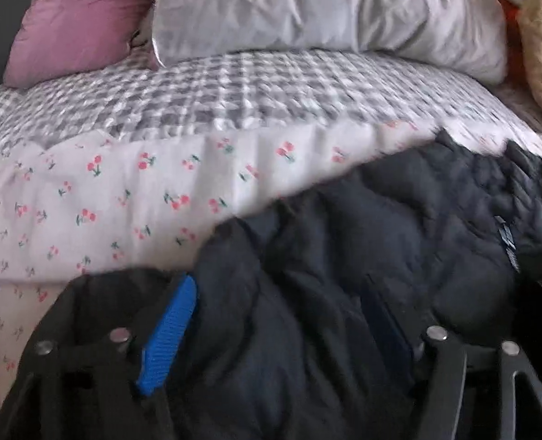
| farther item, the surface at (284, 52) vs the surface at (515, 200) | The surface at (284, 52). |
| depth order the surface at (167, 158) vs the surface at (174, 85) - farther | The surface at (174, 85). |
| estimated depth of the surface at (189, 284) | 11.3 cm. |
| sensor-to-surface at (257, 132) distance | 25.3 cm. |
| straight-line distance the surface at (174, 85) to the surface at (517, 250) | 45.8 cm. |
